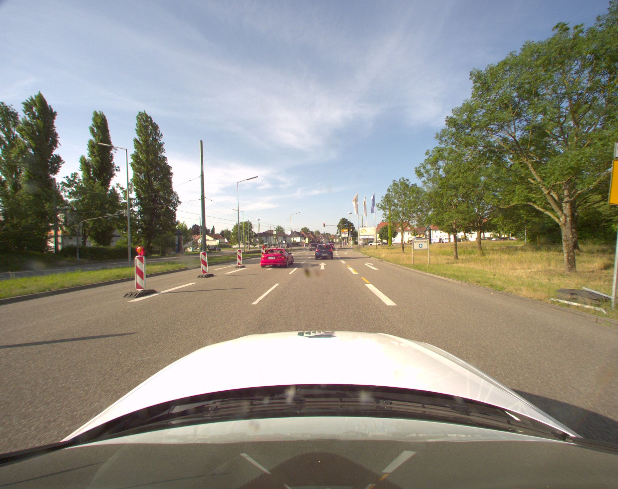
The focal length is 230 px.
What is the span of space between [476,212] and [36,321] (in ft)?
101

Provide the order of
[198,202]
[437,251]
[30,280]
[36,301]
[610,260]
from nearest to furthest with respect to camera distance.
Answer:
[36,301], [30,280], [610,260], [198,202], [437,251]

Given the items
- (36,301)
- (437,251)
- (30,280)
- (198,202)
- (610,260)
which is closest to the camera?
(36,301)

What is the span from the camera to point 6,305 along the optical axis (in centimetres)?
597

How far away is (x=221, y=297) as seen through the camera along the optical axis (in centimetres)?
659

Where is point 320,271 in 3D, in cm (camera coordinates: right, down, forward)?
(40, 151, 1245)

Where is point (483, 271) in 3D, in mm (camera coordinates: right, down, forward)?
(7967, 1301, 10811)

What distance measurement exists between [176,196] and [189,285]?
5446 centimetres

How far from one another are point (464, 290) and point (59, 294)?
12813 millimetres

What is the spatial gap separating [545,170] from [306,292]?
7.87m

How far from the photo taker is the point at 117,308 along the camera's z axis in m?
5.53

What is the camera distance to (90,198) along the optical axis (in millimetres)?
26851

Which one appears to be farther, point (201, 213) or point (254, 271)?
point (201, 213)

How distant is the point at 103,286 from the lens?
868 cm

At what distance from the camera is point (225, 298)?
643 cm

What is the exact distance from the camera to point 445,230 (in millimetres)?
26736

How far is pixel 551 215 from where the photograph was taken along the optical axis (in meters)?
10.1

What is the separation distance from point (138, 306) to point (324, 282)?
5793mm

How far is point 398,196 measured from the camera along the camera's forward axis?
28683 mm

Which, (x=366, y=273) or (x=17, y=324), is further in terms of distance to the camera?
(x=366, y=273)

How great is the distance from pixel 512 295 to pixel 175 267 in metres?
15.9

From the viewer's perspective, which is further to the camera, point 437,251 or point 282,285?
point 437,251

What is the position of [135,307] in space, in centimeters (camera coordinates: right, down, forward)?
(-431, 154, 560)
